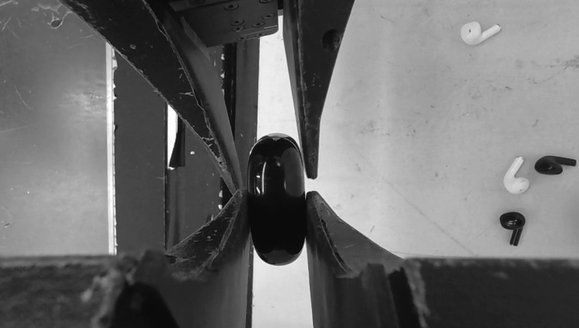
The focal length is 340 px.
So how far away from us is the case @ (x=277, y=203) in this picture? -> Its depth is about 128 mm.
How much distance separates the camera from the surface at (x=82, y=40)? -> About 339 mm.
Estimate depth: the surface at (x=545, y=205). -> Estimated at 292 mm.
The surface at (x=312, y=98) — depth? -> The camera is 137 mm from the surface at (x=312, y=98).
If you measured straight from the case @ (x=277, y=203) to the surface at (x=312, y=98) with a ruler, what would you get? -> approx 45 mm
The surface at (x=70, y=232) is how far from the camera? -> Roughly 367 mm from the viewpoint.
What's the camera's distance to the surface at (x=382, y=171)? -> About 311 mm.
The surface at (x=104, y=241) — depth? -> 361 mm from the camera.
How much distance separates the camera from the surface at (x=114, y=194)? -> Its depth is about 352 mm.
